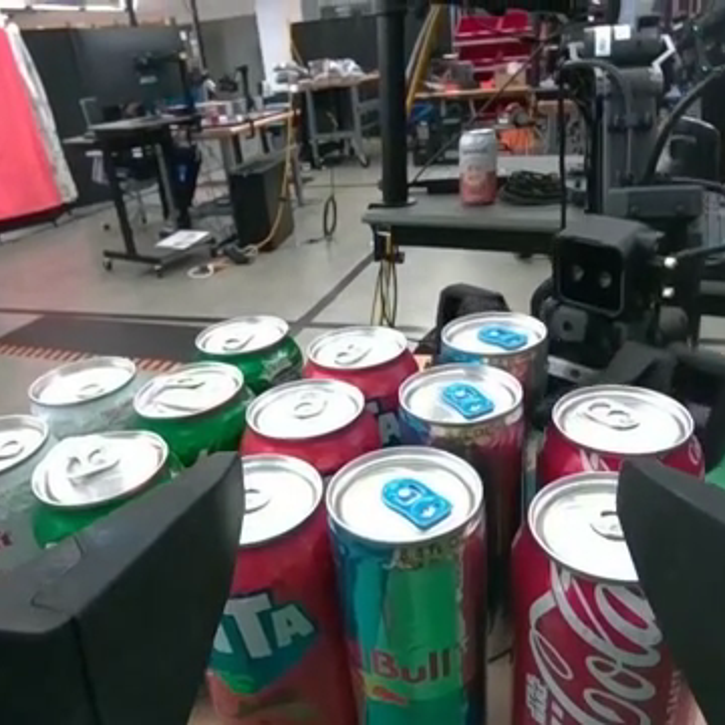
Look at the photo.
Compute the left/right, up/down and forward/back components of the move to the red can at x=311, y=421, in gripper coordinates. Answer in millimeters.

37 millimetres to the left, 63 millimetres down, 163 millimetres forward.

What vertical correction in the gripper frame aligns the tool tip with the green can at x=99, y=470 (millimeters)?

70 millimetres down.

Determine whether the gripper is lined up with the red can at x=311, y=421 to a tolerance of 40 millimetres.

No.

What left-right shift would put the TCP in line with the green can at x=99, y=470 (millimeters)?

118 millimetres to the left.

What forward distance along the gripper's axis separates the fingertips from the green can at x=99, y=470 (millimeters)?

131 millimetres.

